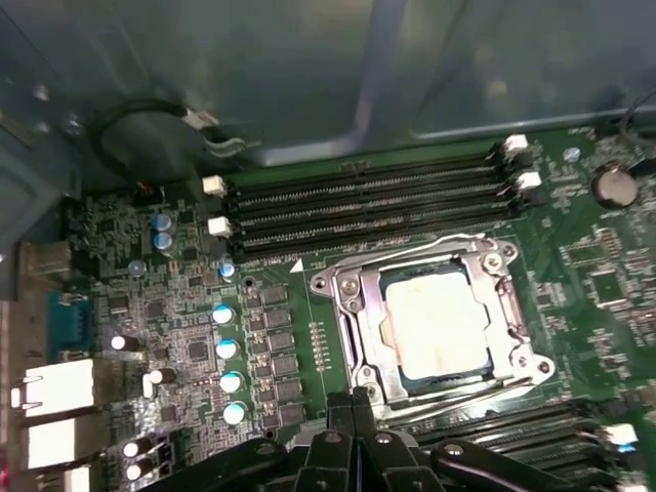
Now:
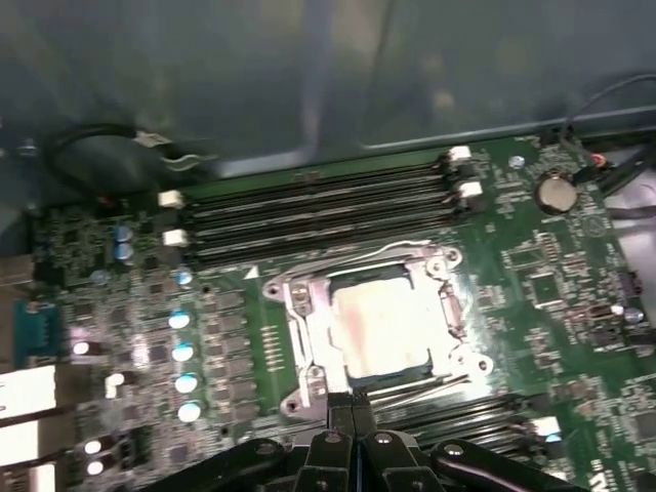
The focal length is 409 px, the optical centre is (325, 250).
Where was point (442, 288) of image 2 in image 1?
[499, 284]
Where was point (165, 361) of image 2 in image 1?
[204, 359]
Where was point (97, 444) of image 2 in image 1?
[134, 447]
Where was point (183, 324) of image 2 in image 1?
[226, 319]
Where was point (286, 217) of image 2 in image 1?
[333, 208]
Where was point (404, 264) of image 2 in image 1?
[459, 259]
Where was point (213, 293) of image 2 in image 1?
[256, 287]
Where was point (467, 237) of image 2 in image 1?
[523, 231]
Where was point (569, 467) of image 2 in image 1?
[643, 481]
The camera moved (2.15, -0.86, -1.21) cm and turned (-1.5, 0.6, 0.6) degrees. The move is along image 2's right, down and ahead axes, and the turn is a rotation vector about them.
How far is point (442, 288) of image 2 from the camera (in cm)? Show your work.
In image 1: (499, 284)
Lens distortion: small
With the camera's turn undone = (499, 284) rotated by (1.5, -0.6, -0.6) degrees = (494, 271)
Disparity in x = 494 - 442 = 52 px
Pixels from centre = 494 - 325 = 169 px
Depth = (focal length × move right - pixels from centre × move ahead) / disparity = (409 × 2.15 - 169 × (-1.21)) / 52 = (879.35 - (-204.49)) / 52 = 1083.84 / 52 = 20.8 cm
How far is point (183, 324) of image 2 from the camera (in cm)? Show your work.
In image 1: (226, 319)
Lens distortion: small
With the camera's turn undone = (226, 319) rotated by (1.5, -0.6, -0.6) degrees = (223, 309)
Disparity in x = 223 - 183 = 40 px
Pixels from centre = 223 - 325 = -102 px
Depth = (focal length × move right - pixels from centre × move ahead) / disparity = (409 × 2.15 - (-102) × (-1.21)) / 40 = (879.35 - 123.42) / 40 = 755.93 / 40 = 18.9 cm
